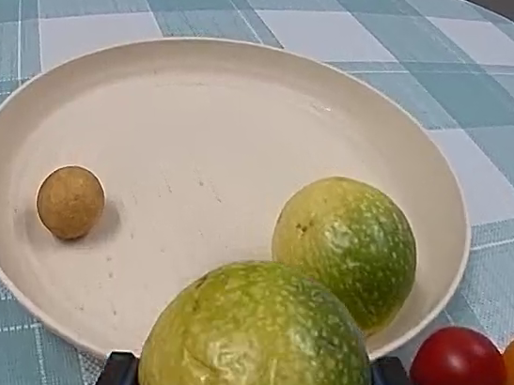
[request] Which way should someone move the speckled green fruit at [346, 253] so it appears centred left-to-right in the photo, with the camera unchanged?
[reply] Left
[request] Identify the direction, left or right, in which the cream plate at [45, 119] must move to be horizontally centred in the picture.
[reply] Right
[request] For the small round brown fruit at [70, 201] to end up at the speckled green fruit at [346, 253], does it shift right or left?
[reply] Right
